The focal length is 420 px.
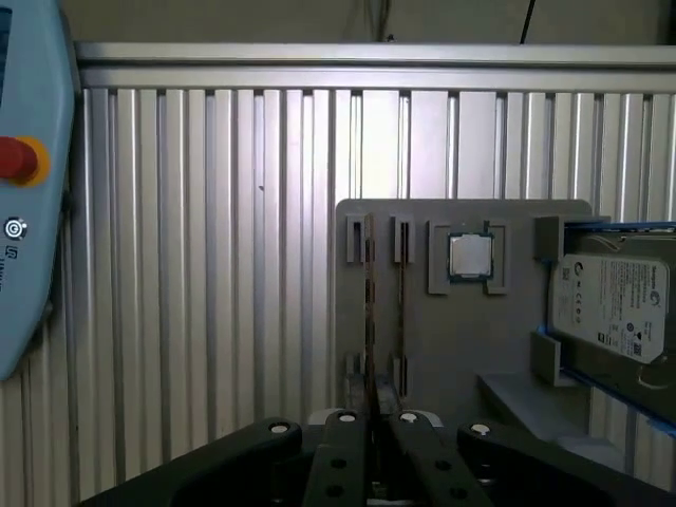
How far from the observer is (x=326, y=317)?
1.126ft

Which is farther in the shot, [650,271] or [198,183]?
[198,183]

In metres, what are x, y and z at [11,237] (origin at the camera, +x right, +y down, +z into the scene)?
(-0.240, -0.015, 0.303)

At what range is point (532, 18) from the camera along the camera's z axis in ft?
1.115

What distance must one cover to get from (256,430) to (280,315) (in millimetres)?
238

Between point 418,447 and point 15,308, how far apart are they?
0.332 m

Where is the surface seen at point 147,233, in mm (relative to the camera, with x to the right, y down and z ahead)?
(-156, -20, 339)

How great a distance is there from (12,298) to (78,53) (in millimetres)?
199

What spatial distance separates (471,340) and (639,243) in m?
0.143

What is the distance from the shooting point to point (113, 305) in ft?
1.131

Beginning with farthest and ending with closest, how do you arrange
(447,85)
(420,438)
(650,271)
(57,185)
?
1. (447,85)
2. (57,185)
3. (650,271)
4. (420,438)

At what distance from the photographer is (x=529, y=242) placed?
1.090ft

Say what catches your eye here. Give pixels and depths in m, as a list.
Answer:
- hard drive (612, 306): 0.257 m
- processor chip (470, 257): 0.322 m

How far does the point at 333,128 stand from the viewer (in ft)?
1.102

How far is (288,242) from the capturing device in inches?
13.40

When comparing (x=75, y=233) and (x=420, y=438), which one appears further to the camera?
(x=75, y=233)

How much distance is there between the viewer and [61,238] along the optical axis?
340 mm

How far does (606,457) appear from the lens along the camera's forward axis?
0.205 metres
